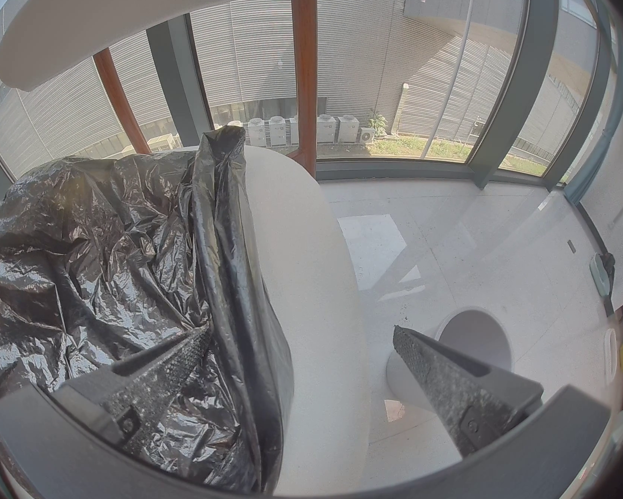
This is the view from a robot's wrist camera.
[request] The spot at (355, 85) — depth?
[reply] approximately 21.6 in
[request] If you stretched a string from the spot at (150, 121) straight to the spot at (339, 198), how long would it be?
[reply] approximately 31.0 in
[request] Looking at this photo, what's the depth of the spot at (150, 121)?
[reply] approximately 18.1 in
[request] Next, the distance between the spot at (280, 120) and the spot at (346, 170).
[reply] approximately 13.6 in
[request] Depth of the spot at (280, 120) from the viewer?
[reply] approximately 23.9 in
